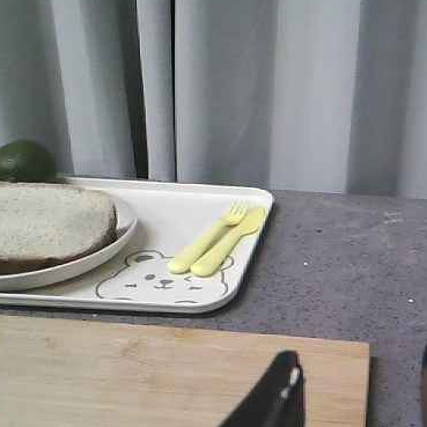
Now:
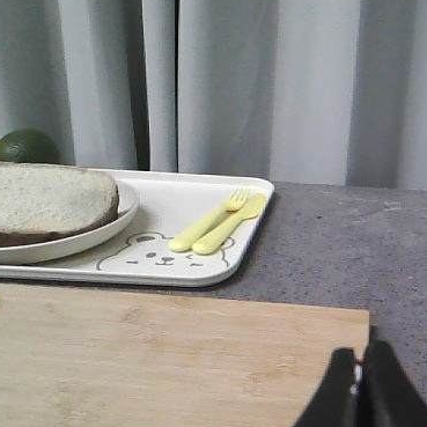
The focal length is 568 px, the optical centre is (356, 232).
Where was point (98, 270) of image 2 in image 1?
[97, 295]
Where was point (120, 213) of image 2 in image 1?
[119, 232]
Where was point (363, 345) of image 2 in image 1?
[363, 383]
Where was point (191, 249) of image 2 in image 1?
[190, 270]
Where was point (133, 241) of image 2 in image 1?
[132, 261]
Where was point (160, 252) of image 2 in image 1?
[159, 274]
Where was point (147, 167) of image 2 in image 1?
[146, 175]
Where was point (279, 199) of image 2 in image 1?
[279, 210]
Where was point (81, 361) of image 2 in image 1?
[80, 405]
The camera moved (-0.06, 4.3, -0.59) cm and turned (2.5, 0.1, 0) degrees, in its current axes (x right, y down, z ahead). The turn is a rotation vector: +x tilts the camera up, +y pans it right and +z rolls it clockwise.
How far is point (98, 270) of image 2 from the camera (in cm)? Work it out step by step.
Same point in image 1: (97, 295)
Lens distortion: small
Corrected for the turn = (97, 295) rotated by (-2.5, -0.1, 0) degrees = (94, 320)
Shift in y = 320 - 270 = 50 px
Pixels from centre = 320 - 232 = 88 px
Depth = (focal length * move down - pixels from centre * move ahead) / shift = (568 * 4.3 - 88 * (-0.59)) / 50 = (2442.4 - (-51.92)) / 50 = 2494.32 / 50 = 49.9 cm
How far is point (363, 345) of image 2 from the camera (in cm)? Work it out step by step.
Same point in image 1: (363, 383)
Lens distortion: small
Corrected for the turn = (363, 383) rotated by (-2.5, -0.1, 0) degrees = (362, 410)
Shift in y = 410 - 345 = 65 px
Pixels from centre = 410 - 232 = 178 px
Depth = (focal length * move down - pixels from centre * move ahead) / shift = (568 * 4.3 - 178 * (-0.59)) / 65 = (2442.4 - (-105.02)) / 65 = 2547.42 / 65 = 39.2 cm
